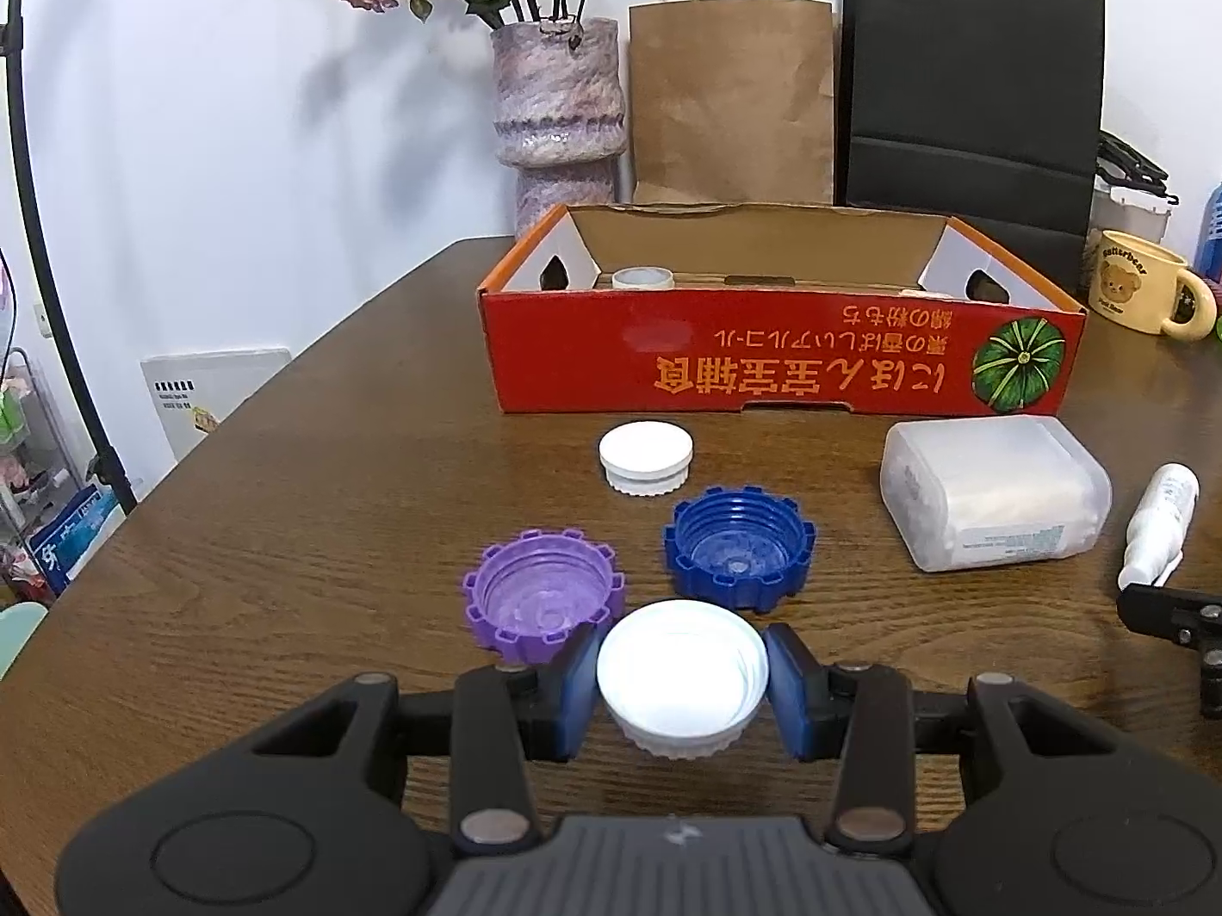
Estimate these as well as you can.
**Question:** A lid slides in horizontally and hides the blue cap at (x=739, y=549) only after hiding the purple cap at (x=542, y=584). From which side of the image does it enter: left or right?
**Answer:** left

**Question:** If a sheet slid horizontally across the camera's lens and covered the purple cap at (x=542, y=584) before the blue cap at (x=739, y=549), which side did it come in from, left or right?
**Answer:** left

